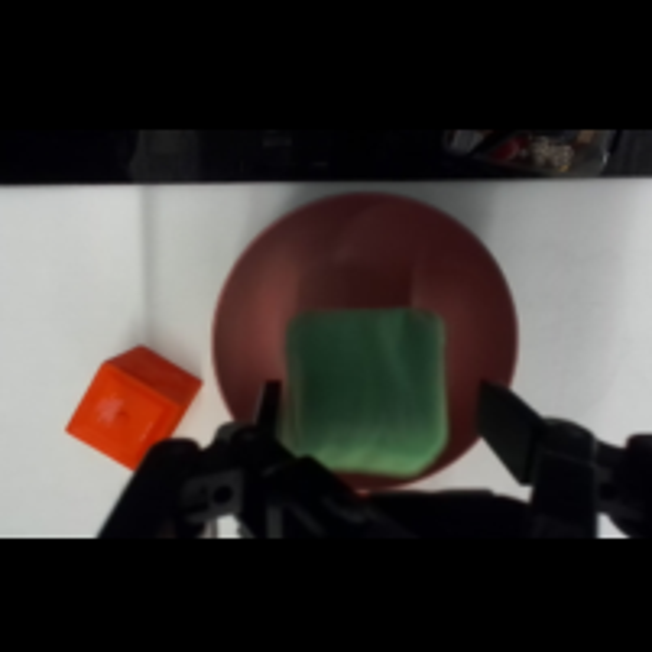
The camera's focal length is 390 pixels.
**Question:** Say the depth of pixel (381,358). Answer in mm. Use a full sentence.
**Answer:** Pixel (381,358) lies at roughly 150 millimeters from the camera.

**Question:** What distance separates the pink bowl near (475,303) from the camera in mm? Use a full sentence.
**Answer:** Measured from the camera, the pink bowl near (475,303) is 248 millimeters away.

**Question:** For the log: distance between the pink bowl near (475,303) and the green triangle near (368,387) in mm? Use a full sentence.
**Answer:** Measured in 3D, the distance from the pink bowl near (475,303) to the green triangle near (368,387) is 134 millimeters.

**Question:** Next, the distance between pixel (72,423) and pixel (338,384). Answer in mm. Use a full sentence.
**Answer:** distance from pixel (72,423) to pixel (338,384) is roughly 196 millimeters

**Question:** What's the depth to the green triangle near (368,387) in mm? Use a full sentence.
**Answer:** The green triangle near (368,387) is at a depth of 145 millimeters.

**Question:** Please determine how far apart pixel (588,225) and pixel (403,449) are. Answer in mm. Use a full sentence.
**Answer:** Between pixel (588,225) and pixel (403,449), the distance is 237 millimeters.

